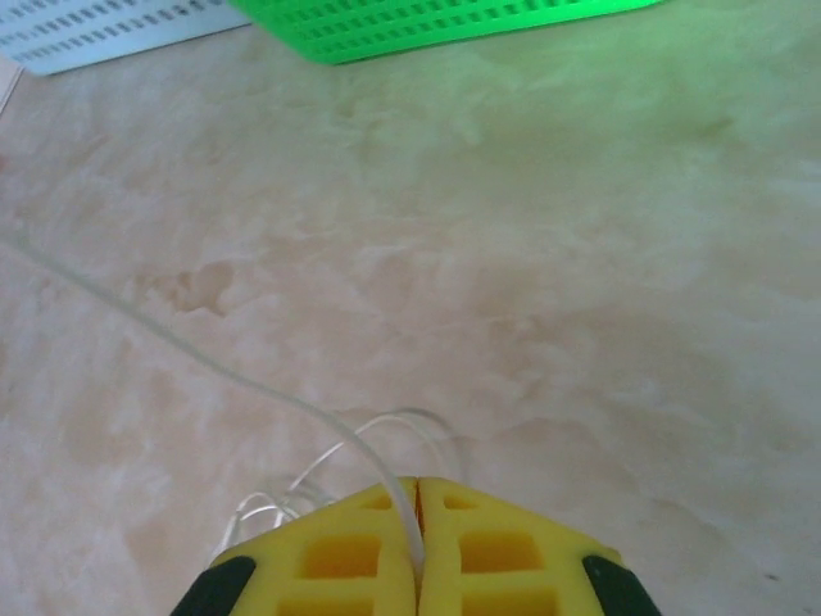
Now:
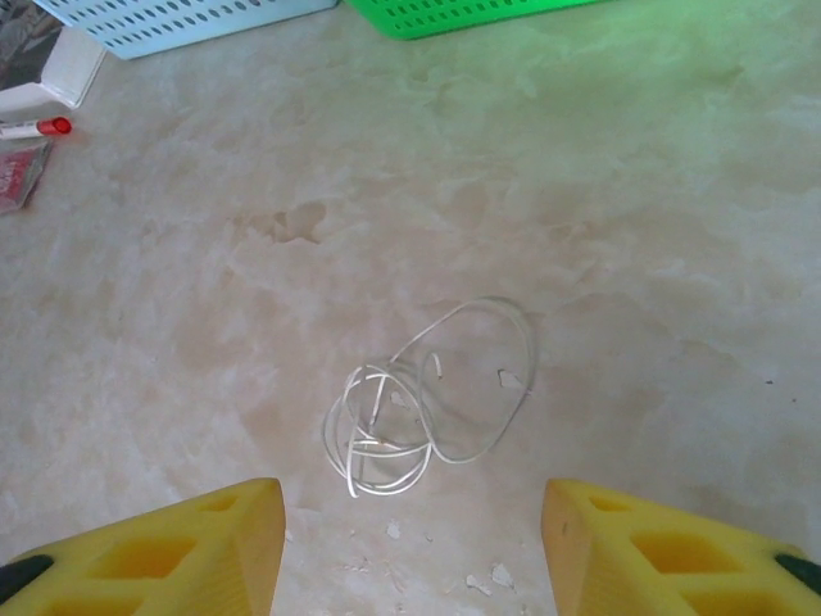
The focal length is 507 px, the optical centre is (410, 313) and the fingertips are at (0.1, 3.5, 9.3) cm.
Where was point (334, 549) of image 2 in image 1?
out of view
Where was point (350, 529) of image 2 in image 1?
out of view
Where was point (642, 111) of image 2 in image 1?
[606, 170]
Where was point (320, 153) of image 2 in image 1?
[231, 201]
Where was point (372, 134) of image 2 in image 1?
[289, 180]
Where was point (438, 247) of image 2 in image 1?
[355, 334]
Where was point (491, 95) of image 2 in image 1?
[425, 139]
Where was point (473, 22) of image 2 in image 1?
[406, 47]
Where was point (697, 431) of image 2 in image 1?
out of view
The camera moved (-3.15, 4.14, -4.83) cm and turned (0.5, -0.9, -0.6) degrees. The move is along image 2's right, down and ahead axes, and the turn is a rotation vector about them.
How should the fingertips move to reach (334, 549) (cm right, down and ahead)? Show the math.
In image 1: out of view, so can't triangulate
Depth by eye ≈ 21.6 cm
Right of the camera ≈ -3.3 cm
Down from the camera ≈ 10.2 cm
Offset = (right, down, depth) - fingertips = (-3.3, 10.2, 21.6) - (0.1, 3.5, 9.3) = (-3.4, 6.7, 12.3) cm
Between the fingers? no
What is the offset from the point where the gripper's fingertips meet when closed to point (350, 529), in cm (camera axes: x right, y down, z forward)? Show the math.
In image 1: out of view, so can't triangulate
Depth by eye ≈ 21.5 cm
Right of the camera = (x - centre x) · depth / focal length = (350 - 410) · 21.5 / 507 = -2.5 cm
Down from the camera = (y - centre y) · depth / focal length = (529 - 313) · 21.5 / 507 = 9.2 cm
Offset = (right, down, depth) - fingertips = (-2.5, 9.2, 21.5) - (0.1, 3.5, 9.3) = (-2.6, 5.7, 12.2) cm
Between the fingers? no
